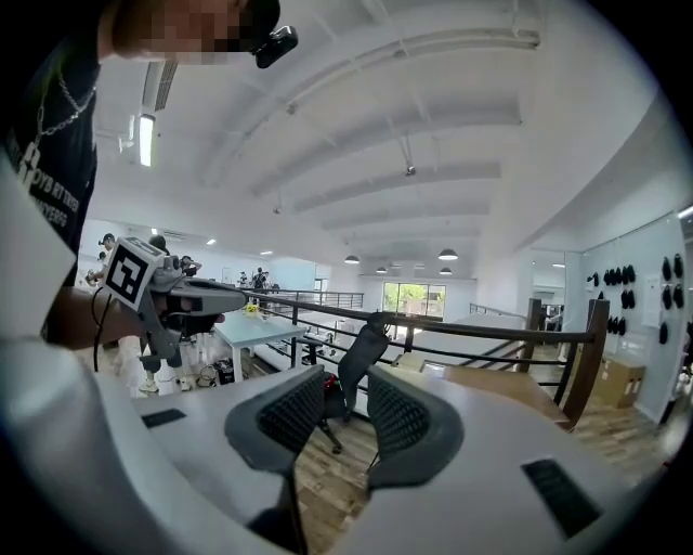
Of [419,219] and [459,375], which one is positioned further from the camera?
[419,219]

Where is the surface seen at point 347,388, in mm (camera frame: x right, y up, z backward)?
(4, -816, -1121)

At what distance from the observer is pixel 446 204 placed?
3.814 m

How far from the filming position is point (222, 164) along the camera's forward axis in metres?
2.273

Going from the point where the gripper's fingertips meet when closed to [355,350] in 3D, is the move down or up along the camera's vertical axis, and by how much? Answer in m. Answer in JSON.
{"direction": "down", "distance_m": 0.517}

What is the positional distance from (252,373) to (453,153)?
4.689 meters

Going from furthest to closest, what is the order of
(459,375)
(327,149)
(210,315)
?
1. (327,149)
2. (459,375)
3. (210,315)

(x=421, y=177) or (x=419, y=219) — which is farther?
(x=419, y=219)

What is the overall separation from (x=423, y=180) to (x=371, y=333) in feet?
11.271

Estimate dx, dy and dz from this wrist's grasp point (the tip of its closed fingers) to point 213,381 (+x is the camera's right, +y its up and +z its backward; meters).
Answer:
(-1.499, -1.078, -1.279)

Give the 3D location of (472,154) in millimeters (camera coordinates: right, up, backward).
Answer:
(2226, 2243, -2027)

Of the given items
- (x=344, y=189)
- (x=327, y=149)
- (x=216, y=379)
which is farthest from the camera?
(x=344, y=189)

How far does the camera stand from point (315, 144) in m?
2.332

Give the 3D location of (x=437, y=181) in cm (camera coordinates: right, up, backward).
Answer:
(191.4, 209.2, -286.0)

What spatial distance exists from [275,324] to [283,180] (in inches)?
124.51

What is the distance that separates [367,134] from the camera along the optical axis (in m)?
2.068

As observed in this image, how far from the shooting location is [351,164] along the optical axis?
9.498 feet

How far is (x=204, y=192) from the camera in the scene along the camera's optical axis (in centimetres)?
301.9

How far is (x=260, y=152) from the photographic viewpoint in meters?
2.325

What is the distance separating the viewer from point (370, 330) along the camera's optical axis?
127.7 cm

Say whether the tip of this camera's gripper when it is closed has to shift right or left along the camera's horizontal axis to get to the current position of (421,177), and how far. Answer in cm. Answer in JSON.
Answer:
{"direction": "right", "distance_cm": 162.2}

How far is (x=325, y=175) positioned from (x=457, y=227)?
4.442m

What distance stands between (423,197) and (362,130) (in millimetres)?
2495

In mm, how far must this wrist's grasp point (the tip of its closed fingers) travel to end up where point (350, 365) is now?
1272

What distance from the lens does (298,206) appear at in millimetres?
4808

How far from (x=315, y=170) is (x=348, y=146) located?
1.042 meters

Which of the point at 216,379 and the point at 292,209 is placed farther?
the point at 292,209
